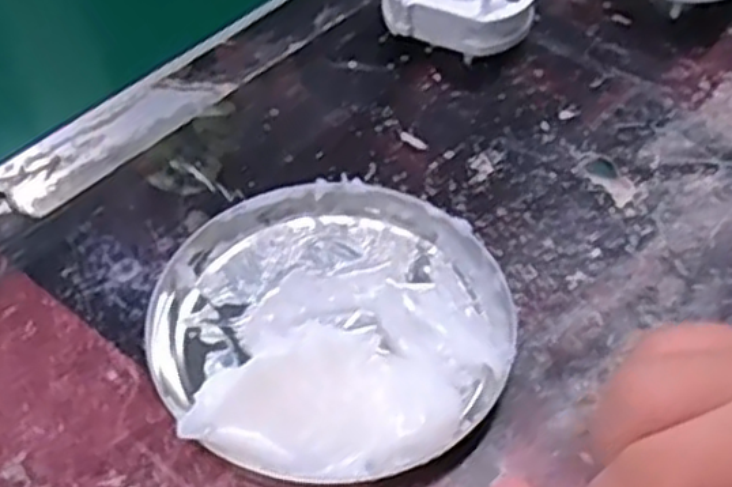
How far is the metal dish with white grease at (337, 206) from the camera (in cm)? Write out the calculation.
Endpoints: (143, 333), (516, 333)
Physical size ~ 13.4 cm
Size in pixels = 516 - 143 = 373 px
Focal length ~ 880 px
Distance from the camera = focal length * physical size / size in pixels = 880 * 13.4 / 373 = 31.6 cm
